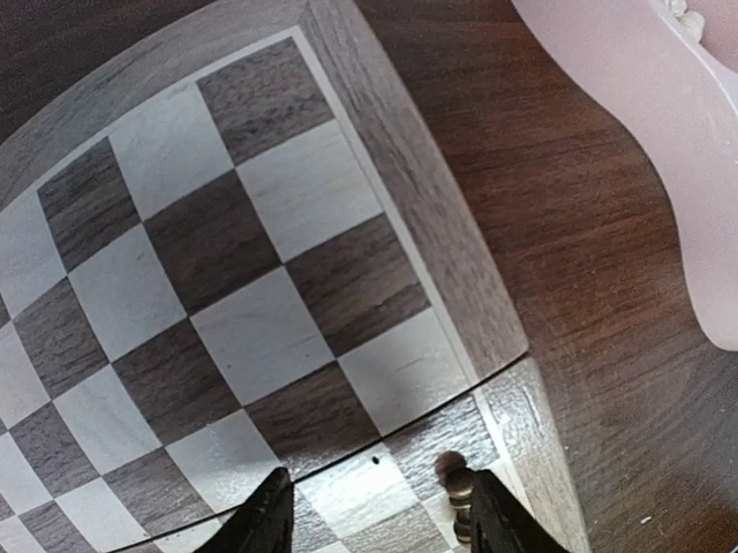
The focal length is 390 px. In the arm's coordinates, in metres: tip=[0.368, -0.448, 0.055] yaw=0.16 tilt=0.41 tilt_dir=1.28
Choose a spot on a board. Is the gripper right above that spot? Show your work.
Board: pixel (231, 265)
Spot straight below the gripper: (373, 458)
Gap right in the picture ≈ -0.038 m
Gap up in the picture ≈ 0.059 m
Picture right, in the arm's axes = (cos(yaw), sin(yaw)) = (cos(0.16), sin(0.16)) = (0.987, 0.159)
Picture up, in the arm's axes = (-sin(yaw), cos(yaw)) = (-0.159, 0.987)
Move = gap right × picture right + gap up × picture up = -0.038 × (0.987, 0.159) + 0.059 × (-0.159, 0.987) = (-0.047, 0.052) m
Target = tip + move = (0.368, -0.448) + (-0.047, 0.052) = (0.321, -0.396) m
Distance to move = √((-0.047)² + 0.052²) = 0.070 m
Lined up (within 0.02 m)? 0.070 ≥ 0.02, so no
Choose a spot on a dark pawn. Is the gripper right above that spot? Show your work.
Dark pawn: pixel (454, 475)
Spot straight below the gripper: (373, 458)
Gap right in the picture ≈ 0.027 m
Gap up in the picture ≈ -0.009 m
Picture right, in the arm's axes = (cos(yaw), sin(yaw)) = (cos(0.16), sin(0.16)) = (0.987, 0.159)
Picture up, in the arm's axes = (-sin(yaw), cos(yaw)) = (-0.159, 0.987)
Move = gap right × picture right + gap up × picture up = 0.027 × (0.987, 0.159) + (-0.009) × (-0.159, 0.987) = (0.028, -0.005) m
Target = tip + move = (0.368, -0.448) + (0.028, -0.005) = (0.396, -0.453) m
Distance to move = √(0.028² + (-0.005)²) = 0.028 m
Lined up (within 0.02 m)? 0.028 ≥ 0.02, so no
